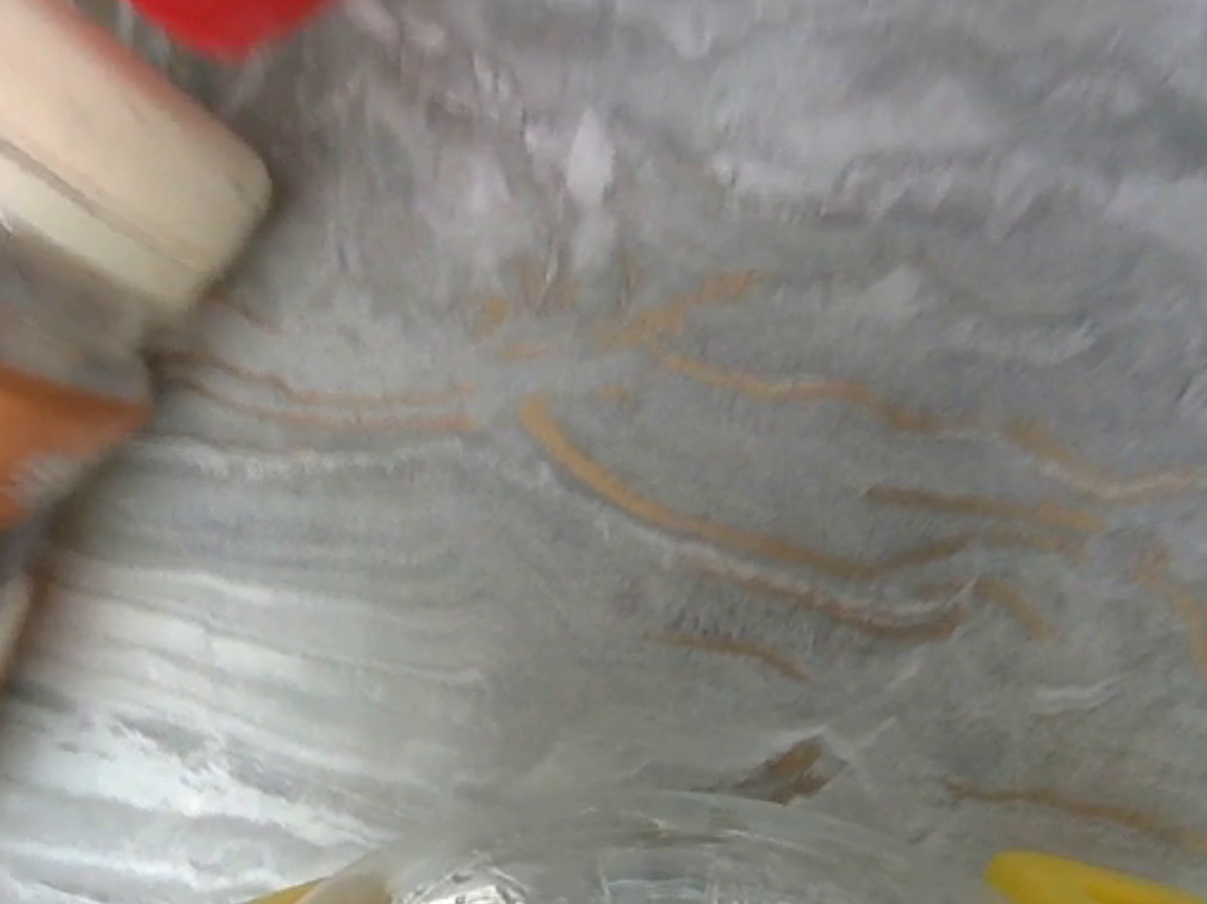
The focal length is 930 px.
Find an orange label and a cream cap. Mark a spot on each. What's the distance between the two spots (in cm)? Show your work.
Orange label: at (3, 440), depth ≈ 9.1 cm
Cream cap: at (29, 106), depth ≈ 8.0 cm
Offset across the image ≈ 3.0 cm
Depth offset = 9.1 − 8.0 = 1.1 cm
Straight-line distance = √(offset across the image² + depth offset²) = √(3.0² + 1.1²) = 3.2 cm
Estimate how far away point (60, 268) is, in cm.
9.0
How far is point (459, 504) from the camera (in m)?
0.107
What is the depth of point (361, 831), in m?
0.114
